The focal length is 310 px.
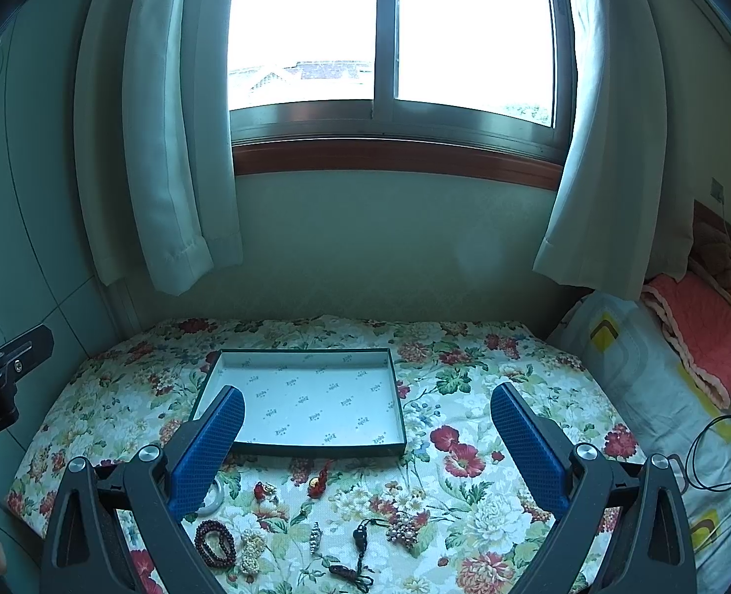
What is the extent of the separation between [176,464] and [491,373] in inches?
22.64

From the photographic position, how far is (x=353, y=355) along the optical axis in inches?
22.15

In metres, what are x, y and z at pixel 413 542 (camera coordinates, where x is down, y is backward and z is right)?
(0.288, -0.269, 0.057)

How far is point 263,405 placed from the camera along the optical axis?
1.556 feet

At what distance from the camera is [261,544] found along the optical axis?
0.867ft

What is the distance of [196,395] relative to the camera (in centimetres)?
47.9

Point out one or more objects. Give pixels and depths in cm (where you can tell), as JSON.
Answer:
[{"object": "silver brooch", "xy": [315, 537], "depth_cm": 28.3}, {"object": "beaded brooch", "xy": [403, 526], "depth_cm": 28.8}, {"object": "black cord pendant", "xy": [360, 537]}, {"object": "floral bed cover", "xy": [488, 498], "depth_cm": 32.4}, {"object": "black cable", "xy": [688, 465]}]

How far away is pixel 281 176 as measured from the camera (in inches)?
24.76

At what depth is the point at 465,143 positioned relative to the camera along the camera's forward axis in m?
0.655

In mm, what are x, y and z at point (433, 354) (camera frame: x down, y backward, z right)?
(123, -627, 144)

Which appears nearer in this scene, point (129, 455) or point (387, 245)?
point (129, 455)

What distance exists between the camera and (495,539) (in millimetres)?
267

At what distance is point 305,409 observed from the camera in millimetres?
471

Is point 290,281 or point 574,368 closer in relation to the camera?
point 574,368

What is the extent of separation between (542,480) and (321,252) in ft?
2.257

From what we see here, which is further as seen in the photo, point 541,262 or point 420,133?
point 420,133

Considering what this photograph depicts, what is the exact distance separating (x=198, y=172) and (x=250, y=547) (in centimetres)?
63.6

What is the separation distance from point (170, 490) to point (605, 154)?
745 millimetres
